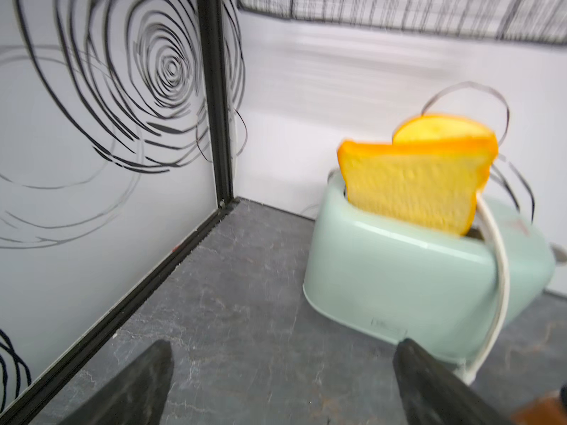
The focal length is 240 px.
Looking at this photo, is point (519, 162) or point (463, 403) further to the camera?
point (519, 162)

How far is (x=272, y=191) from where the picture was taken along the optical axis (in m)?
0.537

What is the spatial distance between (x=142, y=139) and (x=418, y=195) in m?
0.361

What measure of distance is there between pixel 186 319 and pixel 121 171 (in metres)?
0.207

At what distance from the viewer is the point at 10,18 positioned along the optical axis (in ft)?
0.665

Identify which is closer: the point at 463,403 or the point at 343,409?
the point at 463,403

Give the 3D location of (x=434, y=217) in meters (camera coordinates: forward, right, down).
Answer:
(0.221, 0.140, 0.005)

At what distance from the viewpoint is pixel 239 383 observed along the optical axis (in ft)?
0.843

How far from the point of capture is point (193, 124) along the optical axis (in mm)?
432

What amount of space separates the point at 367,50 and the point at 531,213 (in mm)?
369

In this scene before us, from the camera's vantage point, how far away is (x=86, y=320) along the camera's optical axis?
0.318 meters

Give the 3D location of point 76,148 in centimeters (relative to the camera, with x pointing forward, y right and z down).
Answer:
(27.0, -23.7, -6.8)

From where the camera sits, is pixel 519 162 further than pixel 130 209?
Yes

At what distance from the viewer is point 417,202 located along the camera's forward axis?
21.6 cm

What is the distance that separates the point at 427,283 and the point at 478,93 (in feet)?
0.966

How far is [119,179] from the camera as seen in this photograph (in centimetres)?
32.5

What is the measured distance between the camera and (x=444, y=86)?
0.360m
